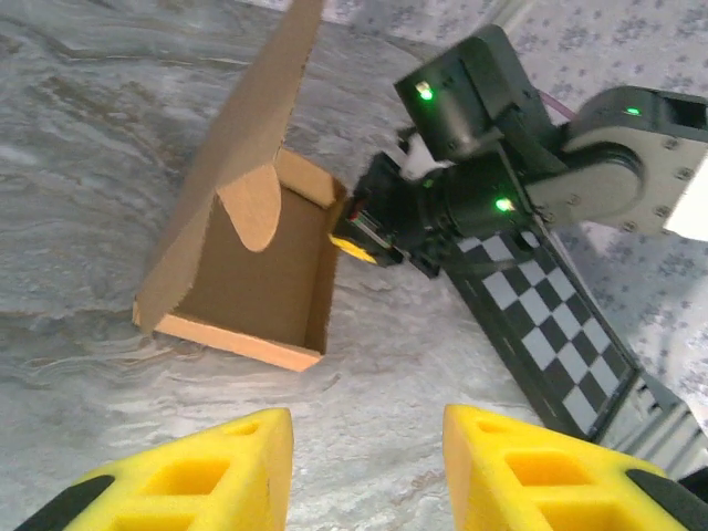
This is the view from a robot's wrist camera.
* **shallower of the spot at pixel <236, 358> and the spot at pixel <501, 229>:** the spot at pixel <501, 229>
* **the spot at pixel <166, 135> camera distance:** 42.6cm
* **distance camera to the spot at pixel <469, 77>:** 25.1cm
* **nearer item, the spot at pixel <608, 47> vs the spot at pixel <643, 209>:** the spot at pixel <643, 209>
